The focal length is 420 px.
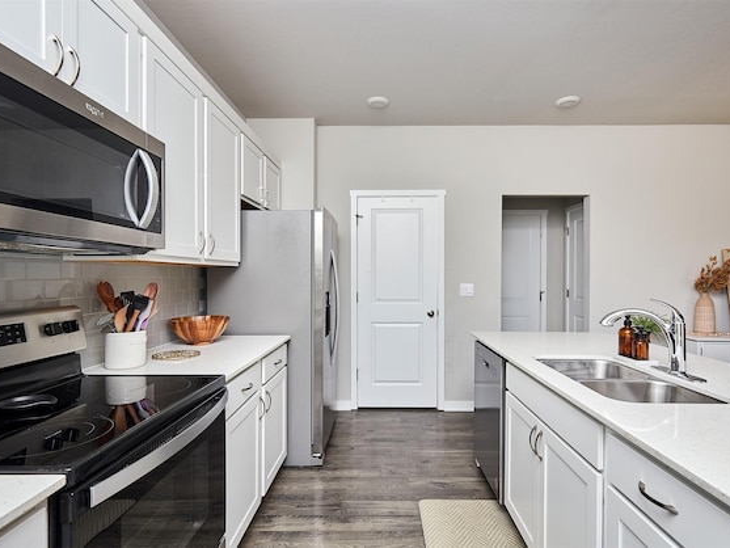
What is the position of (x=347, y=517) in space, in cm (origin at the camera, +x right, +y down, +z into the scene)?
(-9, 127, 220)

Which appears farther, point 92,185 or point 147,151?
point 147,151

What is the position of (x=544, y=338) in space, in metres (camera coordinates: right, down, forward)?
(1.08, 0.39, 2.56)

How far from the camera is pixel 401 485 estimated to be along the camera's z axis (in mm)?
2522

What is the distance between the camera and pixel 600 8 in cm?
221

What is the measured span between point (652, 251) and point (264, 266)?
3620 mm

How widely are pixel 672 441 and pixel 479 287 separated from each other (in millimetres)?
3035

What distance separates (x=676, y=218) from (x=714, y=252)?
483 millimetres

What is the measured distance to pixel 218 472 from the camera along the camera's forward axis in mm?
1566

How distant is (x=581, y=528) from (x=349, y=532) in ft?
3.81

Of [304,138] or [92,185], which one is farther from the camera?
[304,138]

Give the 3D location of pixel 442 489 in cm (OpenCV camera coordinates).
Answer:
(45, 126, 247)

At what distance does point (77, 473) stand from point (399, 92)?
122 inches

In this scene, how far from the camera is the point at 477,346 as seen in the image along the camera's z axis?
2.67m

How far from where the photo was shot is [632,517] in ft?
3.52

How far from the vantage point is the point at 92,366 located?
5.86 feet

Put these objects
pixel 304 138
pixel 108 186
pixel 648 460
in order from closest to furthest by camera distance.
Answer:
pixel 648 460 → pixel 108 186 → pixel 304 138

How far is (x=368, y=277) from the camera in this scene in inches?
156

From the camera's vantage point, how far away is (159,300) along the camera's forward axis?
94.2 inches

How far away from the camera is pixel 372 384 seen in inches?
156

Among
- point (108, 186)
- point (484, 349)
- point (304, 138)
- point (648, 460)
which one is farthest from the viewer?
point (304, 138)

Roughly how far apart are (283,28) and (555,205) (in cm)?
372

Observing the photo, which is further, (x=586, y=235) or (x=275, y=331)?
(x=586, y=235)
